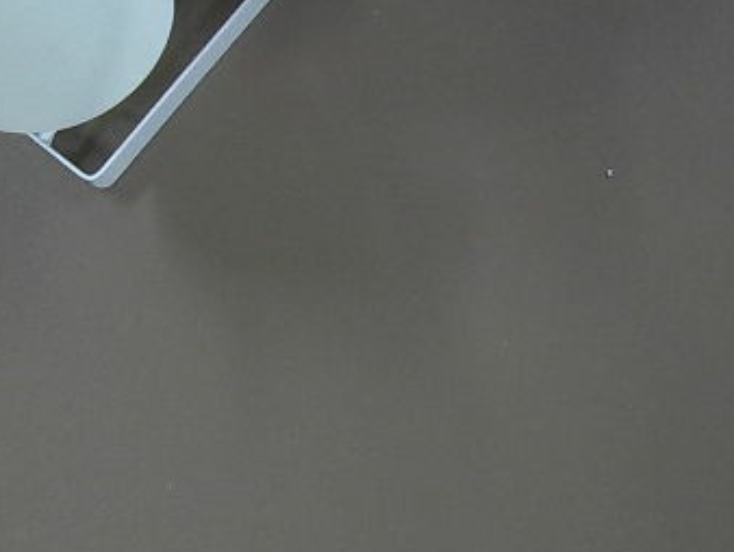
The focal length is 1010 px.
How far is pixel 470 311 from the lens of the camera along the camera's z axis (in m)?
0.363

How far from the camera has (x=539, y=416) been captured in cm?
35.6

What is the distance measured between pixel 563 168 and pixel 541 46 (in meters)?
0.047

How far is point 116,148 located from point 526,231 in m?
0.154

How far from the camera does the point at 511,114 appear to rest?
1.220 feet

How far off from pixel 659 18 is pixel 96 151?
215 mm

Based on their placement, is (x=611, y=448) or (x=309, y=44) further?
(x=309, y=44)

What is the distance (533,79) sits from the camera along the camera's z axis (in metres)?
0.373

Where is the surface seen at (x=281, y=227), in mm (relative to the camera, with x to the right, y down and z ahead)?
(-31, -18, 372)

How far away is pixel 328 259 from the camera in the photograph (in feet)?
1.212

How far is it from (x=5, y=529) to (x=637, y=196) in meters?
0.255

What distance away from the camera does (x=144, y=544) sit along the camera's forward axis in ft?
1.182

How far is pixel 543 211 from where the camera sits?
366 millimetres

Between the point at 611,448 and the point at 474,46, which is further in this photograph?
the point at 474,46

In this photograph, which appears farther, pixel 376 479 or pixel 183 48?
pixel 183 48

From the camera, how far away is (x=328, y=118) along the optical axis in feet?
1.236

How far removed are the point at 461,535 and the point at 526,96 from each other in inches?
6.33

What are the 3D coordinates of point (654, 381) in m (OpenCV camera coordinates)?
(0.103, 0.038, 0.355)

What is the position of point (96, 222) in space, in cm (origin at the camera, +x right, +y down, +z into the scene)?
(-9.9, -2.0, 37.7)

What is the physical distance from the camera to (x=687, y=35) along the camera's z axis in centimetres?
37.1

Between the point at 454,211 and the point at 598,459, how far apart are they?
10.2 cm
